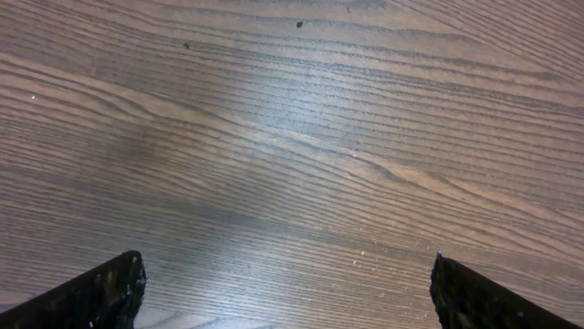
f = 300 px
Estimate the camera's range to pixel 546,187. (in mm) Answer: 291
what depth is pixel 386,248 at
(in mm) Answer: 266
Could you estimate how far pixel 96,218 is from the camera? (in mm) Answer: 215
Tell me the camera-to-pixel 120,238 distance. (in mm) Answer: 220
